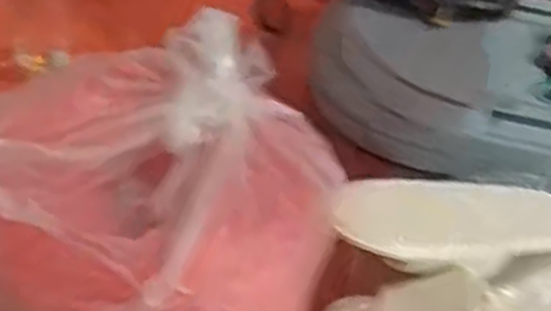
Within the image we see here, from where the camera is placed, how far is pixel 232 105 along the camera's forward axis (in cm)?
67.6

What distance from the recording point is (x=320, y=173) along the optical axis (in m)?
0.667

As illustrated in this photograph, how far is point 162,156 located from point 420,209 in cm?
22.3

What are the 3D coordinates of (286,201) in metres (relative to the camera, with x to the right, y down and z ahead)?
(0.008, 0.032, 0.605)

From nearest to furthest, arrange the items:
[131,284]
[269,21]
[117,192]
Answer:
[131,284] < [117,192] < [269,21]

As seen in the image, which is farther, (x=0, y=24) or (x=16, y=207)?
(x=0, y=24)

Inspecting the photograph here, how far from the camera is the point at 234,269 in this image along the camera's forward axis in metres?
0.571

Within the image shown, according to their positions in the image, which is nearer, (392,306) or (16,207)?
(16,207)

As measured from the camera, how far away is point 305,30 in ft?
3.168

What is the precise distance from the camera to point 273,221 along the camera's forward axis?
589 mm

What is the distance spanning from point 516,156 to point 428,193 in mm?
115

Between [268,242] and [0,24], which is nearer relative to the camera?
[268,242]

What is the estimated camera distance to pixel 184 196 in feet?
2.041

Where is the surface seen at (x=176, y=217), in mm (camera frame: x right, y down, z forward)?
(-68, 43, 597)

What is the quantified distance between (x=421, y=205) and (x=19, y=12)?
628 mm

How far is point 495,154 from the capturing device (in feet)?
2.639

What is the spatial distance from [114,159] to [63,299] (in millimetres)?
115

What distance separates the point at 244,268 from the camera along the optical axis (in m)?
0.577

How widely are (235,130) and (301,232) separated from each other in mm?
100

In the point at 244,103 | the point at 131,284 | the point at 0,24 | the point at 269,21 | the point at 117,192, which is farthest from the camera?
the point at 0,24

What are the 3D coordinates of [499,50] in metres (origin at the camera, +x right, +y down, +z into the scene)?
(0.219, -0.103, 0.851)

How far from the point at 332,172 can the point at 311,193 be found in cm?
5.4

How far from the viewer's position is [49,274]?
0.574 metres
